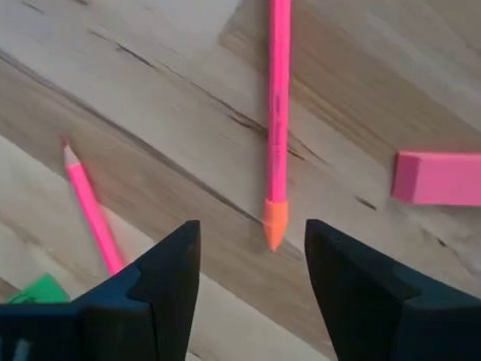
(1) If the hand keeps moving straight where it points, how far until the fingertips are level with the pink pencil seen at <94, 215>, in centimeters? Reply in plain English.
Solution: The gripper's remaining advance to be level with the pink pencil seen at <94, 215> is 6.0 centimeters.
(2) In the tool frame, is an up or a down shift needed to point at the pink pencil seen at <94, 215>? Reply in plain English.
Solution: In the gripper's frame, pointing straight at the pink pencil seen at <94, 215> requires the gripper to move down.
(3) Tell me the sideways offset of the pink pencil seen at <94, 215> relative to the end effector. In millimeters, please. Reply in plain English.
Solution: Measured sideways from the fingers, the position of the pink pencil seen at <94, 215> is 79 millimeters to the left.
